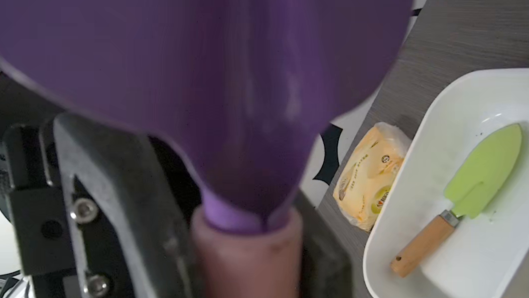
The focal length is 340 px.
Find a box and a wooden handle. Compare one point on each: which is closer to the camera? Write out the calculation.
Box: at (482, 267), depth ~ 34.5 cm
Wooden handle: at (421, 245), depth ~ 38.2 cm
Comparison: 34.5 < 38.2
Closer to the camera: box
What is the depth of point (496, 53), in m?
0.400
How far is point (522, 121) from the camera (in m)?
0.344
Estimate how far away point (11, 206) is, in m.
0.114
